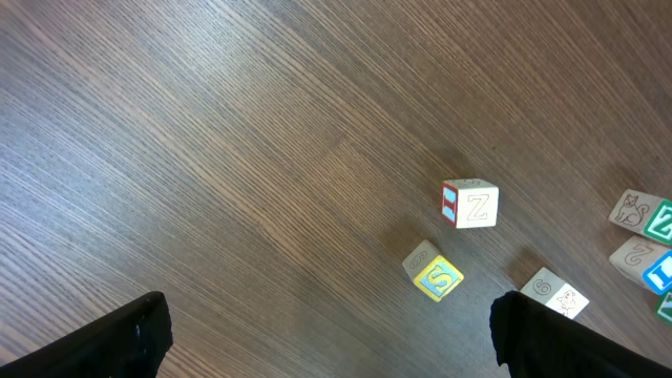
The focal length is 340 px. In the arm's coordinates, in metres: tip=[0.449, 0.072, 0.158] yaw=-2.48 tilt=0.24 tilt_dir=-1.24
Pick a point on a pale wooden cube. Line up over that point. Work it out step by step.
Pale wooden cube: at (547, 289)
Spot straight below the gripper: (317, 183)
Gap right in the picture ~ 0.186 m
Gap up in the picture ~ -0.085 m
Picture right, in the arm's axes = (cos(yaw), sin(yaw)) = (cos(-2.48), sin(-2.48)) = (-0.789, -0.614)
Picture up, in the arm's axes = (-sin(yaw), cos(yaw)) = (0.614, -0.789)
Move = gap right * picture right + gap up * picture up = 0.186 * (-0.789, -0.614) + (-0.085) * (0.614, -0.789) = (-0.199, -0.047) m
New position = tip + move = (0.449, 0.072) + (-0.199, -0.047) = (0.250, 0.025) m
Length of the move = sqrt((-0.199)**2 + (-0.047)**2) = 0.204 m
Lined up already (within 0.02 m)? 0.204 >= 0.02, so no
